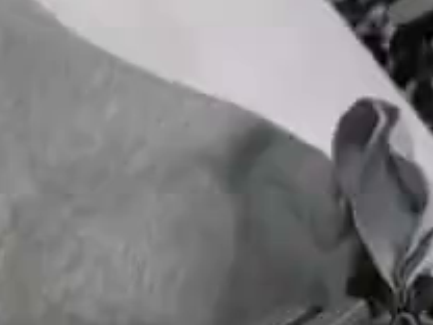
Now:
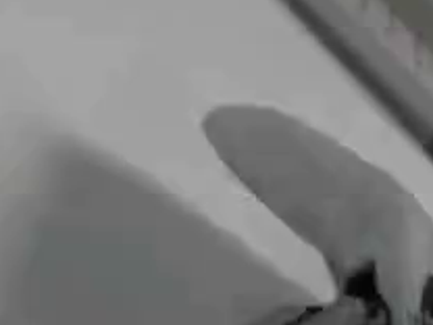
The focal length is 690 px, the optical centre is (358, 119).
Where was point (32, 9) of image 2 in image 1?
out of view
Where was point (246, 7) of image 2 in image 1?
out of view
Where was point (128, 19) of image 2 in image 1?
out of view
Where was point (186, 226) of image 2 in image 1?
out of view
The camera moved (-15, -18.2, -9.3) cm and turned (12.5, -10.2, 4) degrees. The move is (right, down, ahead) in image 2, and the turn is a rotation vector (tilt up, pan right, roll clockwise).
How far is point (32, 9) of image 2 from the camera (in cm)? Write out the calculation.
In image 1: out of view, so can't triangulate
Depth by eye ≈ 32.6 cm
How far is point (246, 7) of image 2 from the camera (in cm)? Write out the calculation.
In image 1: out of view, so can't triangulate
Depth by eye ≈ 51.5 cm
